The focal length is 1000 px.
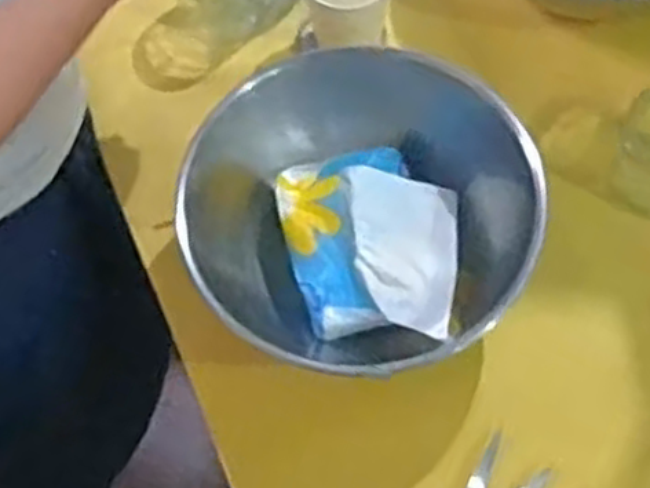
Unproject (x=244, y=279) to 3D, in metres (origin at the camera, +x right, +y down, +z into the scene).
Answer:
(-0.057, 0.025, 0.710)

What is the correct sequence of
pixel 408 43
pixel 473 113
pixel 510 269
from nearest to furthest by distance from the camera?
pixel 510 269 → pixel 473 113 → pixel 408 43

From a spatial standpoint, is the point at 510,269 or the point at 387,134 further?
the point at 387,134

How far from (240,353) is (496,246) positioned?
193 mm

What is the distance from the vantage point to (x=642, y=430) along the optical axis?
2.162 feet

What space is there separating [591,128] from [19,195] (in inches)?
16.54

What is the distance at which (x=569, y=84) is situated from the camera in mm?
746

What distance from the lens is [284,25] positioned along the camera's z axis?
0.806 meters

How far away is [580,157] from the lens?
2.489 ft

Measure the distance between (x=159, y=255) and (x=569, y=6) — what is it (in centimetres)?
36.1

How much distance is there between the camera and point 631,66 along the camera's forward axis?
728mm

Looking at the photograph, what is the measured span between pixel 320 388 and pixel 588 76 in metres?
0.303

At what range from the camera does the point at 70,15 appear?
55.8 centimetres

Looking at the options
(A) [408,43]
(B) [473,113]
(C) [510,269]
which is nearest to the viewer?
(C) [510,269]

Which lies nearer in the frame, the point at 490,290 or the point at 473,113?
the point at 490,290

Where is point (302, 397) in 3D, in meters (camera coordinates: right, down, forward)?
(-0.016, 0.106, 0.694)

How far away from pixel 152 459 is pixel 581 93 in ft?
2.258

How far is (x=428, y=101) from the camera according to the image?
2.422 feet

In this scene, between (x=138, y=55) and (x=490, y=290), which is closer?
(x=490, y=290)

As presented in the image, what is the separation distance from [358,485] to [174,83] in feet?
1.145

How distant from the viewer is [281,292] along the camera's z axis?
28.40 inches

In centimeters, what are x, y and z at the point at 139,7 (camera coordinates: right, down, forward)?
(-15.1, -19.2, 80.4)

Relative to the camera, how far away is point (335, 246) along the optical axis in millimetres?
674
